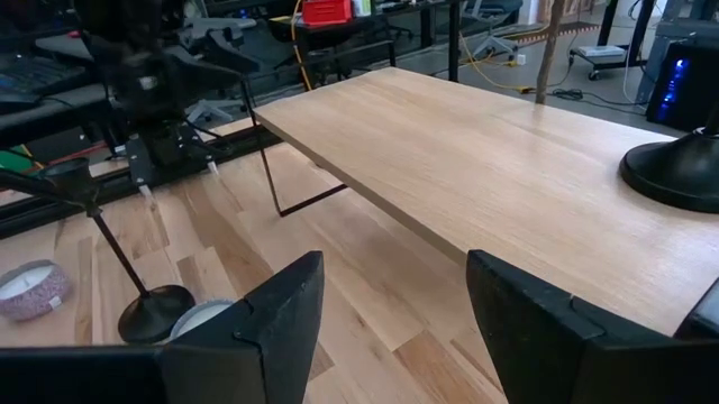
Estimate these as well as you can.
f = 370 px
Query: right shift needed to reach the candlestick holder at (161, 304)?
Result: no
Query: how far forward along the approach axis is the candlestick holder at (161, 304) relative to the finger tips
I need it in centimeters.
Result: 19.7 centimeters
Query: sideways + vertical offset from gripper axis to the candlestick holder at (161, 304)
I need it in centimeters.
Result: left by 21.1 centimeters and down by 16.1 centimeters
